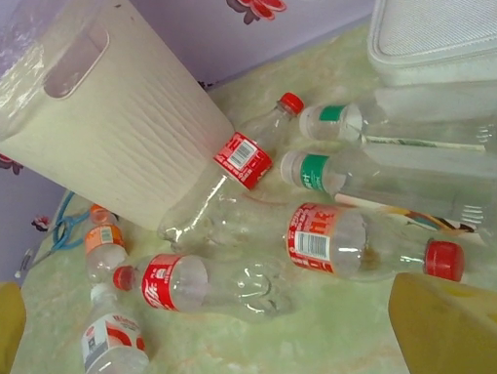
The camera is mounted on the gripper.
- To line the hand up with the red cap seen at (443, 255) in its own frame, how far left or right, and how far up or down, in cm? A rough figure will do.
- Right 17 centimetres, then down 11 centimetres.
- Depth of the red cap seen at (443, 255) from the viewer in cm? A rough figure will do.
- Roughly 27 centimetres.
